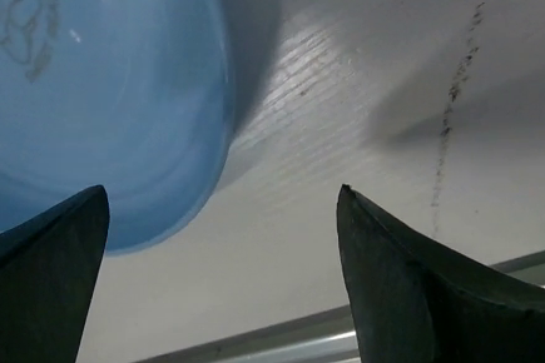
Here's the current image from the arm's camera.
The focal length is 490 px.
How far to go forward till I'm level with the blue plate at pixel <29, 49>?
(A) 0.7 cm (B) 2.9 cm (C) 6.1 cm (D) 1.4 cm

(C) 6.1 cm

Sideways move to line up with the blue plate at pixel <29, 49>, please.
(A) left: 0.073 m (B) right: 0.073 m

(A) left: 0.073 m

